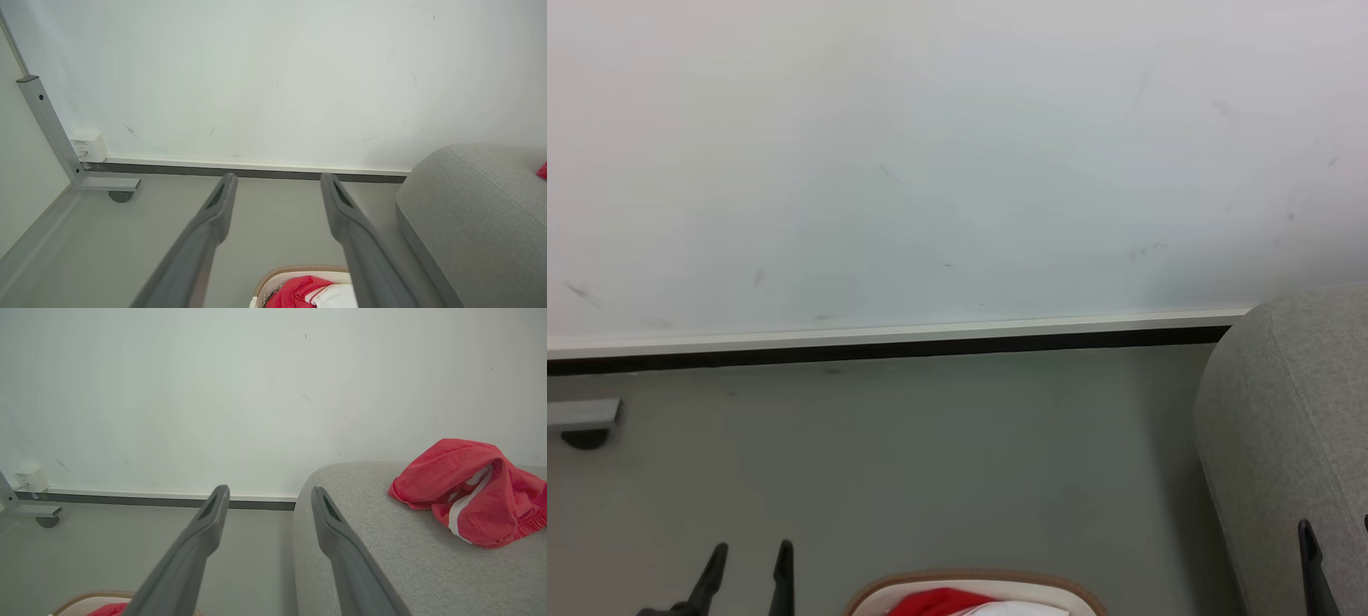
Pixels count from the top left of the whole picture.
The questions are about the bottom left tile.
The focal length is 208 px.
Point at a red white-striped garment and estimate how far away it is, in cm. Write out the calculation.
Position in the image: (466, 488)
Opposite edges: (452, 532), (501, 452)
Apparent size = sqrt((501 - 452)**2 + (532 - 452)**2) = 94 px
Physical size ~ 9.7 cm
Distance = focal length * physical size / apparent size = 208 * 9.7 / 94 = 21.5 cm
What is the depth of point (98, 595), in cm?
38.4
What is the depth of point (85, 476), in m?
0.79
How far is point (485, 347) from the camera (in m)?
0.53
